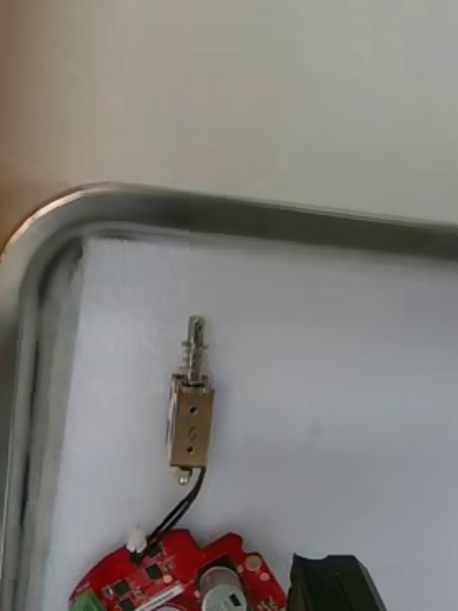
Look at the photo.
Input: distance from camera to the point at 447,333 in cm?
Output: around 26.1 centimeters
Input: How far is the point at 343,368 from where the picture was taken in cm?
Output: around 25.6 centimeters
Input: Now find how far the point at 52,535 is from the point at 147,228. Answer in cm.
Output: around 12.7 centimeters
